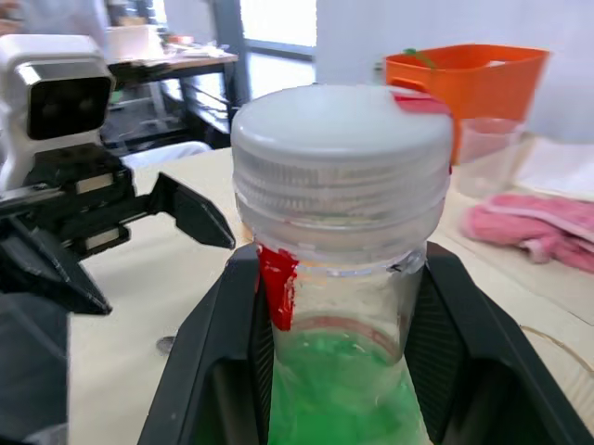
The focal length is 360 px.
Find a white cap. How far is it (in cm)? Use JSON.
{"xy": [341, 175], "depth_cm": 5.5}
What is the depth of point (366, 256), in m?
0.061
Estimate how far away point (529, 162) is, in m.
0.557
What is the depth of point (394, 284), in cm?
6.6
